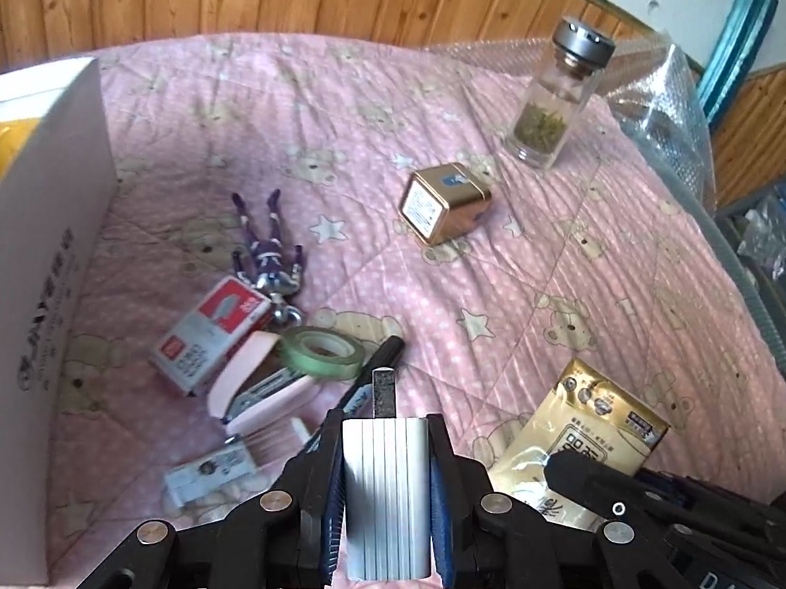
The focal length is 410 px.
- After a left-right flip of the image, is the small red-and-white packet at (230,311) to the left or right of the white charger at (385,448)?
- right
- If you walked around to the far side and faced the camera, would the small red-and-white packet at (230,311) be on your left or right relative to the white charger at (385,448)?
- right
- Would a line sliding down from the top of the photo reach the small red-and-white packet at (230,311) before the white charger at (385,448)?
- yes
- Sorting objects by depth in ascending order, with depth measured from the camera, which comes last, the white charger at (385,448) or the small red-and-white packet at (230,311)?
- the small red-and-white packet
